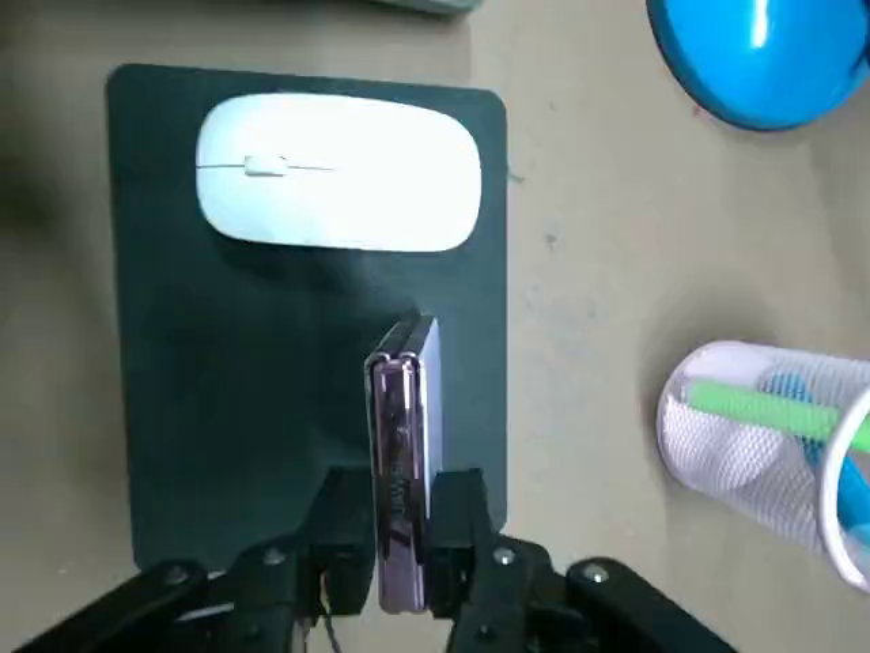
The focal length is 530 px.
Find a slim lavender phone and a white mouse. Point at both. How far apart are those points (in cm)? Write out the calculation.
Slim lavender phone: at (403, 370), depth ≈ 12.0 cm
White mouse: at (297, 169), depth ≈ 20.4 cm
Difference in the image plane ≈ 8.6 cm
Depth difference = 20.4 - 12.0 = 8.4 cm
Straight-line distance = √(difference in the image plane² + depth difference²) = √(8.6² + 8.4²) = 12.0 cm
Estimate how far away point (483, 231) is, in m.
0.243
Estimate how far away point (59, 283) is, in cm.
20.5
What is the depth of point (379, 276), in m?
0.234
